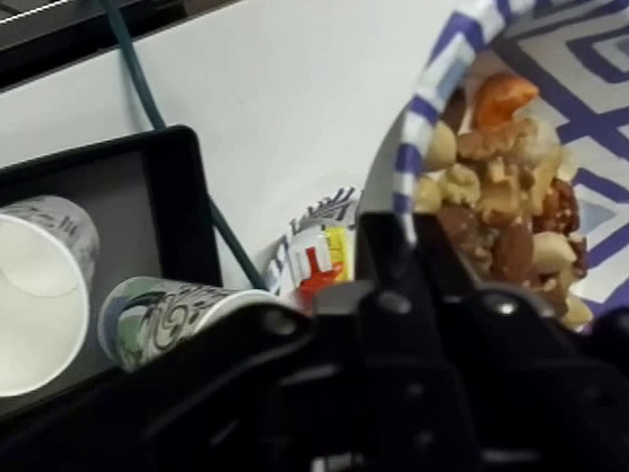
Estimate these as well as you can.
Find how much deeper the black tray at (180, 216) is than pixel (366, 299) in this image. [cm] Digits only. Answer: 40.5
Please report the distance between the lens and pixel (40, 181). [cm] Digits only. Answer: 49.2
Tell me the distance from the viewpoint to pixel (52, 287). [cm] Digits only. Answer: 50.4
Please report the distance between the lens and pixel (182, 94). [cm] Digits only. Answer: 57.2
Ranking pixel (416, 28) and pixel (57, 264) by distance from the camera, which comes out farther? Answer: pixel (416, 28)
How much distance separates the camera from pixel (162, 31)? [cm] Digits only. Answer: 55.8
